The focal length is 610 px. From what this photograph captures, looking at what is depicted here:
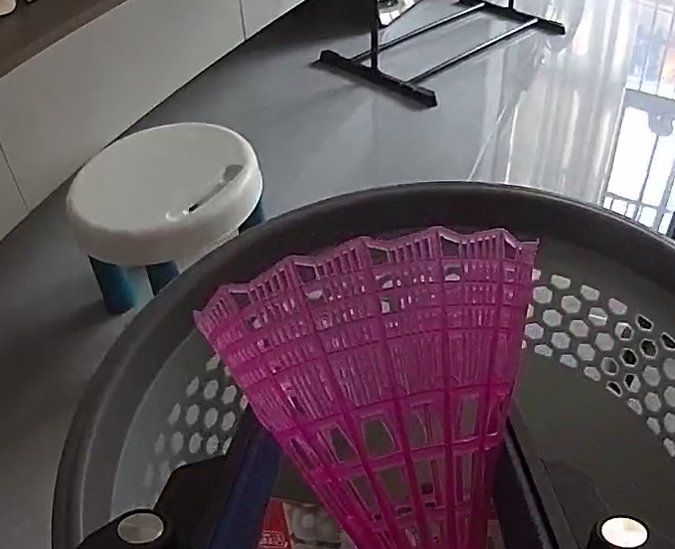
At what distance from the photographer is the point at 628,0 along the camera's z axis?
176.5 cm

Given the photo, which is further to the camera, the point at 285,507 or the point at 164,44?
the point at 164,44

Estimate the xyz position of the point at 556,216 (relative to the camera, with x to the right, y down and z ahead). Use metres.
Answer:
(0.094, -0.025, 0.250)

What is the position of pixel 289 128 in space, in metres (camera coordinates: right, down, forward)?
(-0.097, -0.289, 1.189)

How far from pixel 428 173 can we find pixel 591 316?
2.695ft

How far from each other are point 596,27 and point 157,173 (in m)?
1.412

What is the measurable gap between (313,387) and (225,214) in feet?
2.033

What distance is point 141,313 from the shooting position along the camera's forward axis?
22.3 cm

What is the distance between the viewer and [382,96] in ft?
4.119

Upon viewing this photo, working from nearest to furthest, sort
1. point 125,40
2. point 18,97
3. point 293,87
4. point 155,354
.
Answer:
point 155,354 < point 18,97 < point 125,40 < point 293,87

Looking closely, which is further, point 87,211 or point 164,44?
point 164,44

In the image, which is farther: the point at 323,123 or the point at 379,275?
the point at 323,123

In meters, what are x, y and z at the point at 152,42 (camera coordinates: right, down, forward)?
(-0.282, -0.344, 0.839)

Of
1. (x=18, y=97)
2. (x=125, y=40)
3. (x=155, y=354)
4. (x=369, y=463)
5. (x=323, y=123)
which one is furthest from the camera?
(x=323, y=123)

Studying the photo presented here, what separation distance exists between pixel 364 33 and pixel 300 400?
153.8 centimetres

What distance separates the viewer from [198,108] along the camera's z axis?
1268mm

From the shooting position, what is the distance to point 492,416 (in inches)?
4.11

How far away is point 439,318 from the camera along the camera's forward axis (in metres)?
0.106

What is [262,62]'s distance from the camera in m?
1.410

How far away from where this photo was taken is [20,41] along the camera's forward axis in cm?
67.0

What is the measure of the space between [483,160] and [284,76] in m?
0.536

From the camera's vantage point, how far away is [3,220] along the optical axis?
27.08 inches

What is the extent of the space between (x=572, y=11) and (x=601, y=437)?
1727 mm
